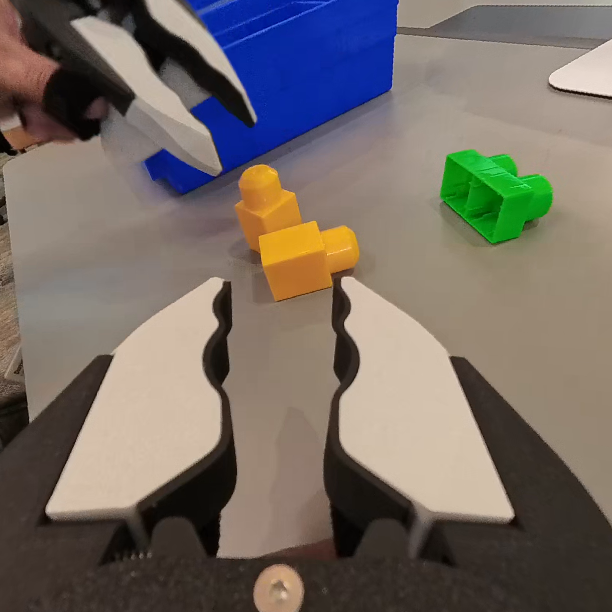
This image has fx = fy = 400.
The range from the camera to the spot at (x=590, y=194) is 0.27 metres.
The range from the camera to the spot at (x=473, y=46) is 0.50 metres.
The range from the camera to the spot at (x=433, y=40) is 0.55 metres.
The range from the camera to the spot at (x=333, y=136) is 0.41 metres.
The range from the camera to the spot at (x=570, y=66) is 0.39 metres.
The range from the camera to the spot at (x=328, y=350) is 0.22 metres.
